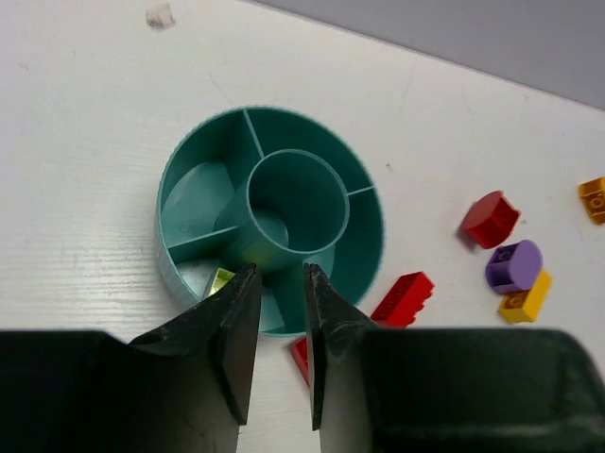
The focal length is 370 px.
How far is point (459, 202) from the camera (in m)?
0.428
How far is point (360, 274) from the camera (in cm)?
25.7
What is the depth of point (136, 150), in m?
0.300
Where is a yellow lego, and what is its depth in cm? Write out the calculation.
Pixel: (520, 307)
Endpoints: (505, 318), (548, 288)
Apparent size = √((548 − 505)² + (318 − 288)²) = 52 px
Real size ≈ 5.8 cm
Distance = focal length × real size ÷ apparent size = 370 × 5.8 ÷ 52 = 41.3 cm
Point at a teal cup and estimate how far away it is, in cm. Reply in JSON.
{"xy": [288, 209], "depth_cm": 28.0}
